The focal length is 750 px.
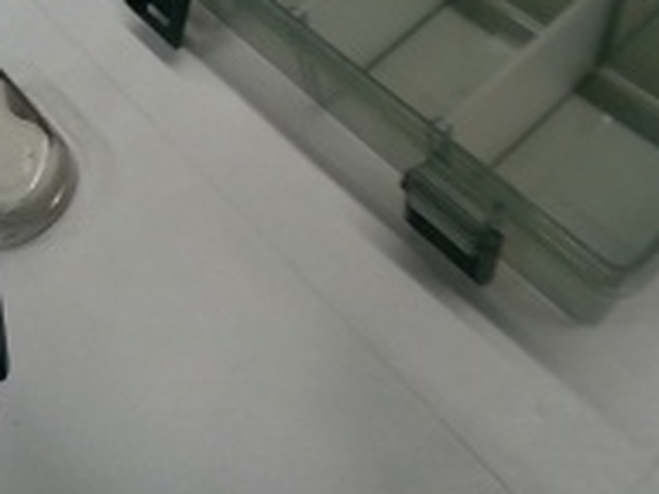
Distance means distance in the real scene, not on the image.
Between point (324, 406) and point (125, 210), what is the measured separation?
0.266ft

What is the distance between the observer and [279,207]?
20.8cm

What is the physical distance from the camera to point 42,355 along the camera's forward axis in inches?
7.84

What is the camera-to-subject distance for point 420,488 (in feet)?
0.57

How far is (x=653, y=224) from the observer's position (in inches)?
7.52

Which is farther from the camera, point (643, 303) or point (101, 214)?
point (101, 214)

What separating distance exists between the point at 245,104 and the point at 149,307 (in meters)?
0.07

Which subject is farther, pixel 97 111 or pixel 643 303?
pixel 97 111

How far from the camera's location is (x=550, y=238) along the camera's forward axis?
0.15 metres

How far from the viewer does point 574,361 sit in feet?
0.59

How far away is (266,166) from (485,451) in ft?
0.32

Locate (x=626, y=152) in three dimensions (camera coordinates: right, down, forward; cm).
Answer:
(7.8, -2.5, 19.9)

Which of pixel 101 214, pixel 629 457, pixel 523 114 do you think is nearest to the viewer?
pixel 629 457

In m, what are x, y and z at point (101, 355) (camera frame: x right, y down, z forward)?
(-0.061, 0.028, 0.197)

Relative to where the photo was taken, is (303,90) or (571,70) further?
(303,90)

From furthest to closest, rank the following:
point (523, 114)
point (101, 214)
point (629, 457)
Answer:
point (101, 214)
point (523, 114)
point (629, 457)

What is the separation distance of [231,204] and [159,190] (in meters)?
0.02

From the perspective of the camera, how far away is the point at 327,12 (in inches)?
7.30

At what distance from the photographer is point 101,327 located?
20.0cm

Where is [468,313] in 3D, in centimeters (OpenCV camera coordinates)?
(3.4, 1.6, 18.9)

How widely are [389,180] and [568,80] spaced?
2.11 inches

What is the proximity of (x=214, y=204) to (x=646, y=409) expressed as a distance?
0.12m

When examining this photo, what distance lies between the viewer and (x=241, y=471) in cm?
18.1
